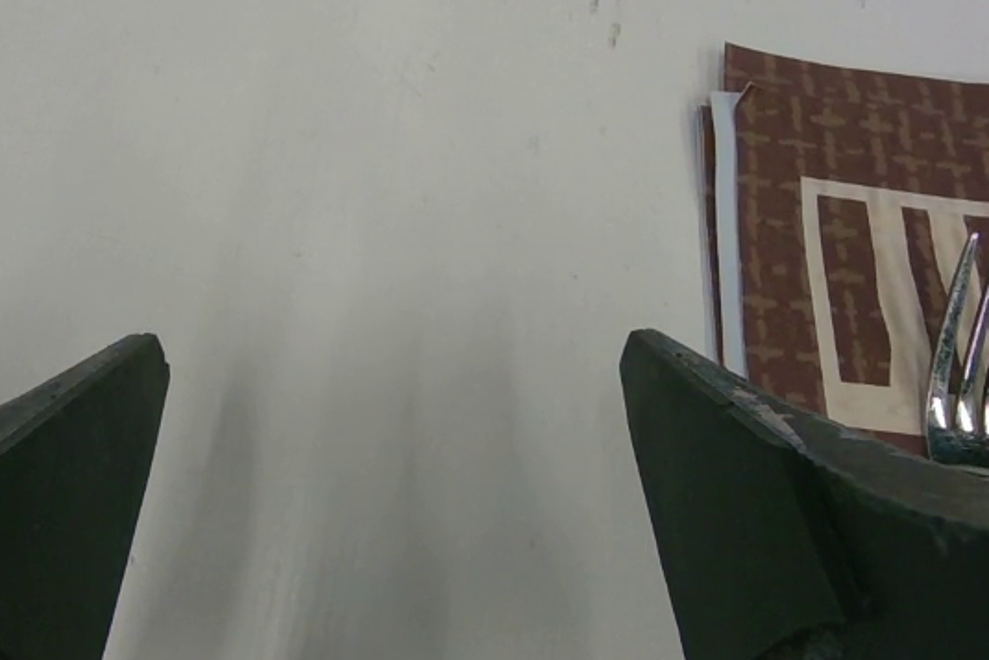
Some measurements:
side-to-side offset of the fork from fingertips
Options: 0.15 m to the left | 0.15 m to the right
=> 0.15 m to the right
